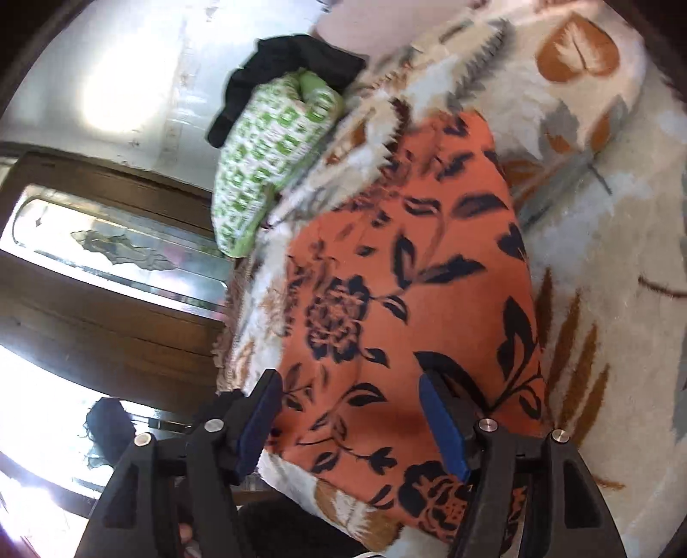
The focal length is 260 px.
- Which of the two, the spot at pixel (283, 353) or the spot at pixel (378, 207), is further from the camera?
- the spot at pixel (283, 353)
- In the actual world, the spot at pixel (153, 137) is how far from the spot at pixel (543, 226)?
- around 55.4 inches
- Hey, which is nearer the camera, the spot at pixel (487, 137) or the spot at pixel (286, 494)?
- the spot at pixel (487, 137)
- Work out how far the spot at pixel (153, 137) is from the camera's viewpoint.
- around 31.2 inches
- Quick one: depth of the spot at pixel (543, 226)?
- around 5.2 inches
